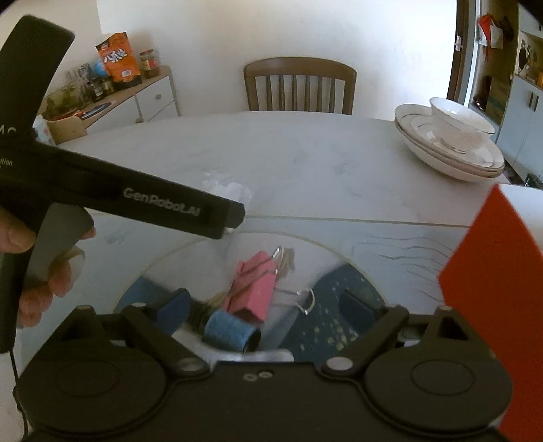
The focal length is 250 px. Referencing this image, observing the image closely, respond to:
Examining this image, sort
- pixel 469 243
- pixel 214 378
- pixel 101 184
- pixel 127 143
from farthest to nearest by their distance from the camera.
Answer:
pixel 127 143
pixel 469 243
pixel 101 184
pixel 214 378

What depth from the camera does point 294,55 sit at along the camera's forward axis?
858 millimetres

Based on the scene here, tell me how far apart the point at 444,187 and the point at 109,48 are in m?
1.181

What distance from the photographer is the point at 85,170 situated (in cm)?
8.5

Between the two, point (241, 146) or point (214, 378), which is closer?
point (214, 378)

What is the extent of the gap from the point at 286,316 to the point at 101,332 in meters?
0.144

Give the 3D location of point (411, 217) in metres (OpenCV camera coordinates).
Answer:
(0.161, -0.018, 0.249)

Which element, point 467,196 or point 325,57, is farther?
point 325,57

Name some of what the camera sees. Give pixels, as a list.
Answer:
- blue thread spool (228, 332)
- bag (226, 187)

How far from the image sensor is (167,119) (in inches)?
19.48

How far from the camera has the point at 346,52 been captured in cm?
80.7

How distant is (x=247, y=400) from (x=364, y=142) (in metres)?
0.398

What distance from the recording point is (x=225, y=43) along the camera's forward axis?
83.6 centimetres

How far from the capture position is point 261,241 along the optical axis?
0.240 metres

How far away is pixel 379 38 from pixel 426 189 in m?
0.892

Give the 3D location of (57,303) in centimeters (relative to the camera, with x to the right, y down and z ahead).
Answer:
(-22.6, 7.7, 19.8)

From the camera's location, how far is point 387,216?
0.252 m

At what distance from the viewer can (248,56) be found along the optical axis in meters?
0.879
